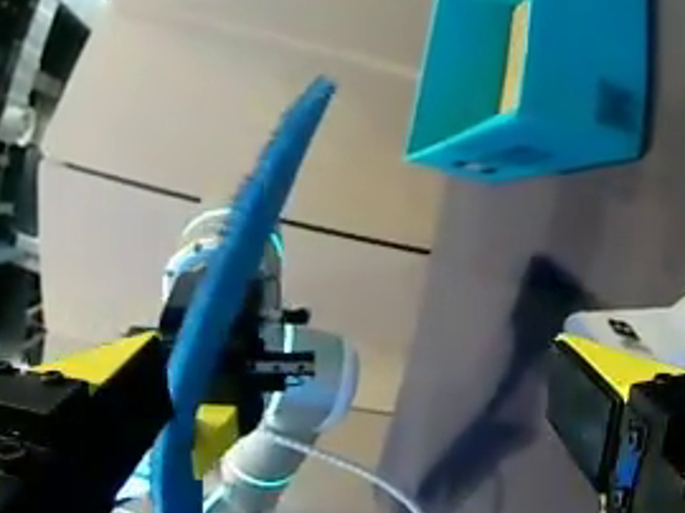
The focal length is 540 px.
**Quick one: depth of pixel (21, 333) in cm? Write numbers in words.**
six hundred eighty-nine centimetres

**Given pixel (556, 39) and pixel (112, 6), return the one farther from the camera.**
pixel (112, 6)

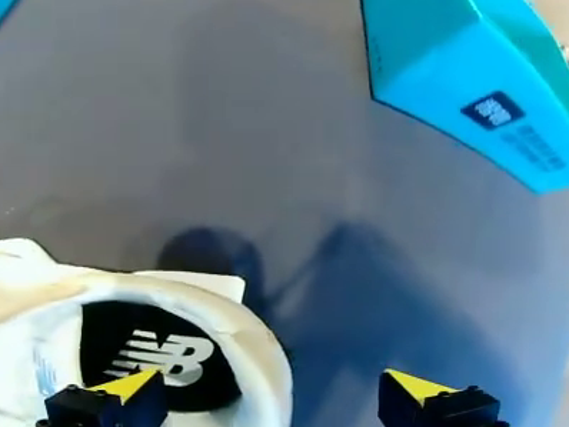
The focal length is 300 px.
**Quick one: depth of the black insole near (162, 350) in cm? Write numbers in words.**
fourteen centimetres

